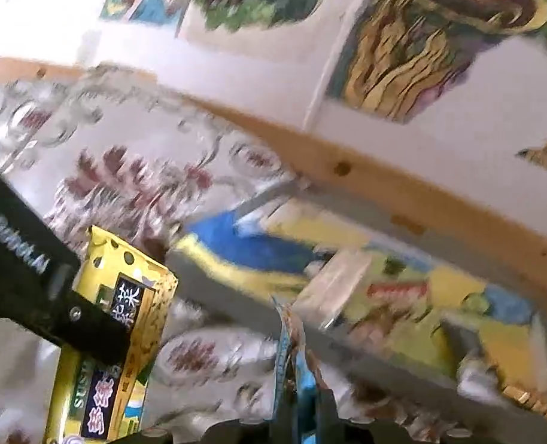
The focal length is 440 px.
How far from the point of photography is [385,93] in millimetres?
626

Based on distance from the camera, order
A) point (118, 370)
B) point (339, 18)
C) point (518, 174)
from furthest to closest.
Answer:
point (339, 18)
point (518, 174)
point (118, 370)

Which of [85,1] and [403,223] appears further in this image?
[85,1]

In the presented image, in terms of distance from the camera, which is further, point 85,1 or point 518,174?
point 85,1

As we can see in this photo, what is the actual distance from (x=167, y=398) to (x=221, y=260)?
0.535 ft

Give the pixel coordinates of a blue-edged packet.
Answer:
(295,360)

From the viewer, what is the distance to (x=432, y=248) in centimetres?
53.7

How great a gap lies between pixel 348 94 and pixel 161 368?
49.2 centimetres

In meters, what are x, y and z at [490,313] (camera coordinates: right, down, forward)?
(0.248, 0.099, 0.463)

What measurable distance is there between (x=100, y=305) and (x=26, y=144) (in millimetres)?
324

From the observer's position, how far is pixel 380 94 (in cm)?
62.9

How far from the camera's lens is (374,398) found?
1.024 feet

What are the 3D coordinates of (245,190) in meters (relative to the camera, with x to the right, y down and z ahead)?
(-0.031, -0.036, 0.505)

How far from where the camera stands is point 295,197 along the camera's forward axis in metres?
0.579

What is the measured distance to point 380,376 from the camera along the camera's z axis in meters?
0.308

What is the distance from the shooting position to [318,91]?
0.667 metres

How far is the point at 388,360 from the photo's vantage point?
0.994 feet

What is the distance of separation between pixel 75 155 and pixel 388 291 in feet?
1.165
